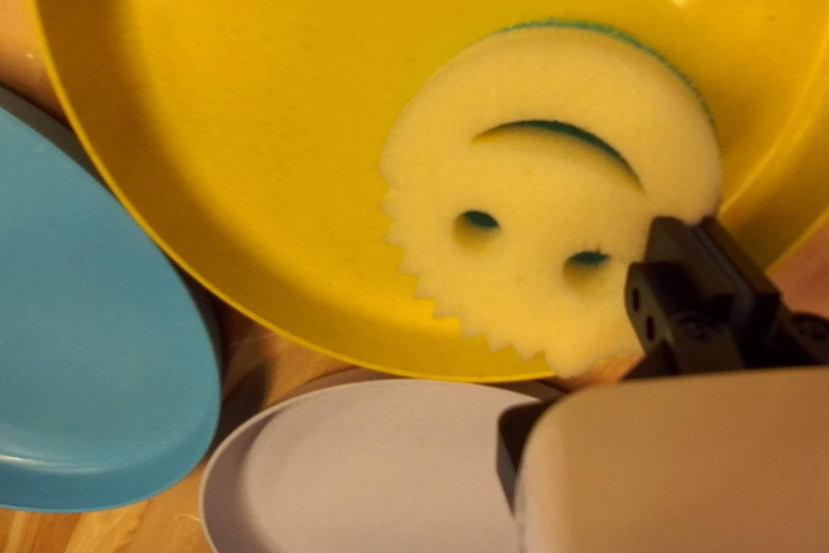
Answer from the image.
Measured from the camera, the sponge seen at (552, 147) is 15 cm away.
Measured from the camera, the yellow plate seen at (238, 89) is 19 cm away.
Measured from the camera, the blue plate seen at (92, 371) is 27 cm away.
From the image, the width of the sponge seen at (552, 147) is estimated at 8 cm.
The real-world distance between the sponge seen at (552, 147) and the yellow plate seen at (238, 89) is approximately 11 cm.
